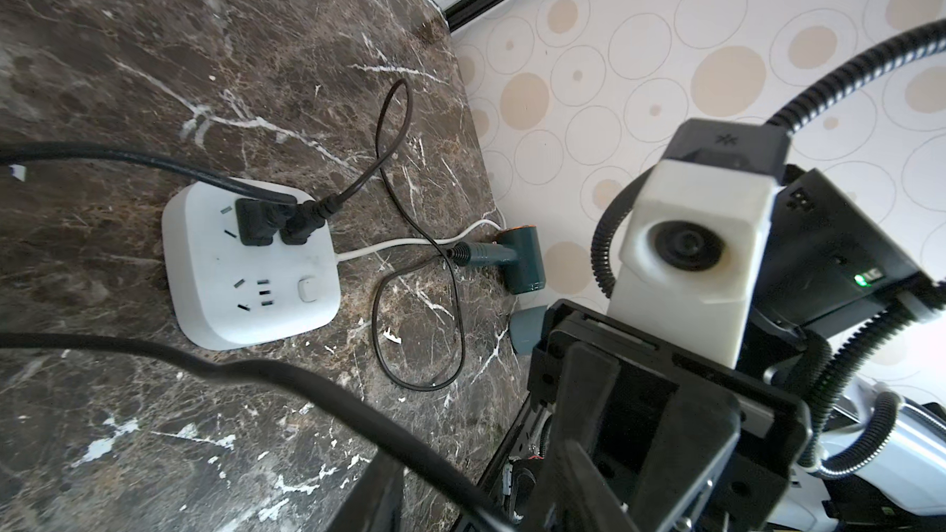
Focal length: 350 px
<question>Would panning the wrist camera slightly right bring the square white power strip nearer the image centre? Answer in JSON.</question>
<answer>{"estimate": "no"}</answer>
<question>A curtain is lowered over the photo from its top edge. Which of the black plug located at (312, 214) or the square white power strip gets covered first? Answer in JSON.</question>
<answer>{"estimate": "the black plug"}</answer>
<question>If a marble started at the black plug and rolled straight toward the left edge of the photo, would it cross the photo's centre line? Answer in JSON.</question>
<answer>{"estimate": "no"}</answer>
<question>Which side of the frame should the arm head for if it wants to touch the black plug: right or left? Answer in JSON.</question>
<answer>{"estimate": "left"}</answer>
